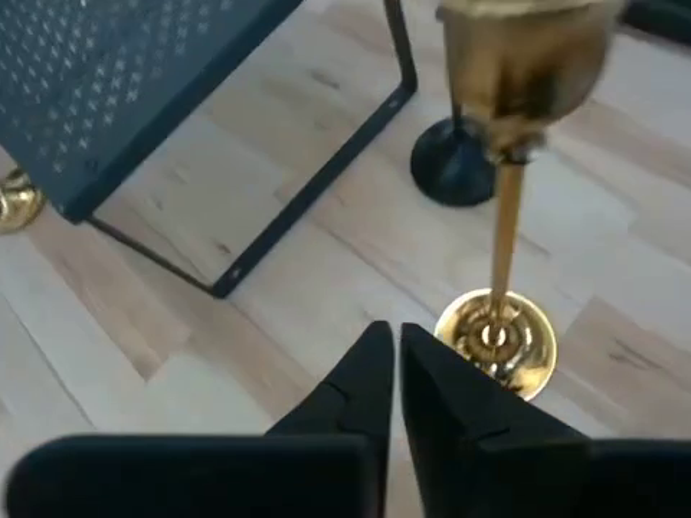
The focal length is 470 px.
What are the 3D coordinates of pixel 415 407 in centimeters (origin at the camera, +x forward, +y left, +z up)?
(8.2, -1.2, -2.6)

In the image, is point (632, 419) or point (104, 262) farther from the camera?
point (104, 262)

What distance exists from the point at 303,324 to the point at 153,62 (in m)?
0.17

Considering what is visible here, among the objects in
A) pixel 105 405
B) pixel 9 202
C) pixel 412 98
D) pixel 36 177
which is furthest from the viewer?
pixel 9 202

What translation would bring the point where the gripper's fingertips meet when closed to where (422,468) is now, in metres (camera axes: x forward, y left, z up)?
(-0.030, -0.001, -0.016)

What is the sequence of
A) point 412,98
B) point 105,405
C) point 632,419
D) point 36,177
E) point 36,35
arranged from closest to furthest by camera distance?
point 36,177
point 632,419
point 36,35
point 105,405
point 412,98

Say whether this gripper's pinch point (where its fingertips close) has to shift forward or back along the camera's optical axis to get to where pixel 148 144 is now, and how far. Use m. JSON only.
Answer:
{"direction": "forward", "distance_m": 0.099}

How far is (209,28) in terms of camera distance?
215 mm

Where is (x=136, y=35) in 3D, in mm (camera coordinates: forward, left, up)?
(227, 102, 109)

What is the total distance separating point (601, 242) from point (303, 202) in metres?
0.19

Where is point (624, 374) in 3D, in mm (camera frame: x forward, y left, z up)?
(238, -144, -60)

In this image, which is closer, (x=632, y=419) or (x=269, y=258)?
(x=632, y=419)

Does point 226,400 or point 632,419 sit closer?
point 632,419

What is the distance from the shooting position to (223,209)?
0.35 metres

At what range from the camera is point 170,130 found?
0.21 m

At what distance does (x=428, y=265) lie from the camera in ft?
0.95

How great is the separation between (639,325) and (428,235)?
127 millimetres

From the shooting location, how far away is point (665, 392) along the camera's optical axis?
23.0 cm

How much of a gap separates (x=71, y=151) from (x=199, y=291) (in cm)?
13.8

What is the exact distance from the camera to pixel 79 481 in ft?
0.12

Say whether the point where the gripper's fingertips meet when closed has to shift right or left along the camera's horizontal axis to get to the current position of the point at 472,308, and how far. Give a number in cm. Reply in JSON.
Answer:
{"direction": "right", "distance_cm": 6.2}

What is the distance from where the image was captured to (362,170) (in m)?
0.33

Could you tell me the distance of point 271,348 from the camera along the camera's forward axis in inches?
11.52

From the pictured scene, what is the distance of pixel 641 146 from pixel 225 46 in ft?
0.82

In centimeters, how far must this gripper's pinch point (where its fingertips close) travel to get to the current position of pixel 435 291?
17.7

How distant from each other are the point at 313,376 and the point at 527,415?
227mm

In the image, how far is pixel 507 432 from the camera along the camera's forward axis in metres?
0.06
